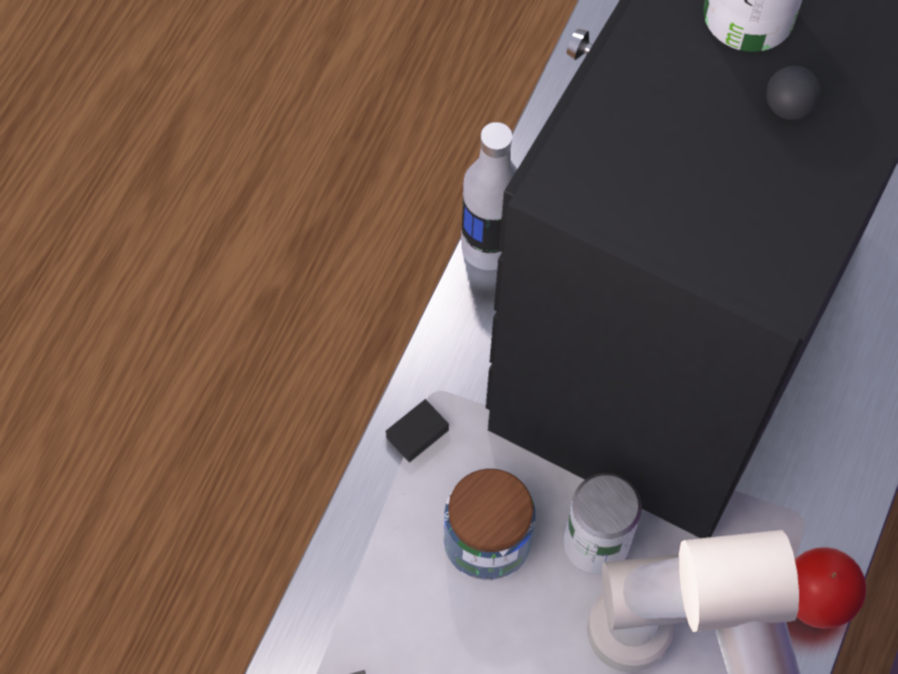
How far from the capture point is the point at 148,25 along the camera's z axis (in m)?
3.005

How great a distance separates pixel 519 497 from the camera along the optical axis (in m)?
1.717

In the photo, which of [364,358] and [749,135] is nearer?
[749,135]

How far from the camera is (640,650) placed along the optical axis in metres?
1.725

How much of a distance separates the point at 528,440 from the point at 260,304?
1055 mm

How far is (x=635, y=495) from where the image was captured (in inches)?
66.83

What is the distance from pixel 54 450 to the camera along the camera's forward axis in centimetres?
268.9

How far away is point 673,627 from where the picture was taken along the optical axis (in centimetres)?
173.8

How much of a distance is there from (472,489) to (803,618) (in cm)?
34.6

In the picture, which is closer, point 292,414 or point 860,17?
point 860,17

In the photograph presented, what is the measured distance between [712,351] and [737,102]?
20.3 cm

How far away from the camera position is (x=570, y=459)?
71.06 inches

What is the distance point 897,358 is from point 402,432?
0.532m

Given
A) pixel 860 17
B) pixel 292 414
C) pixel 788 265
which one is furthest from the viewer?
pixel 292 414

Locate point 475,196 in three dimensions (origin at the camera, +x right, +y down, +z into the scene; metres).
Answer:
(0.027, -0.142, 1.802)

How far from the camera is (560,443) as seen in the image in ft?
5.844

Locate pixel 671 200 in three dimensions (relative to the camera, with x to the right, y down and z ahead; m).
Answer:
(0.176, -0.108, 1.415)
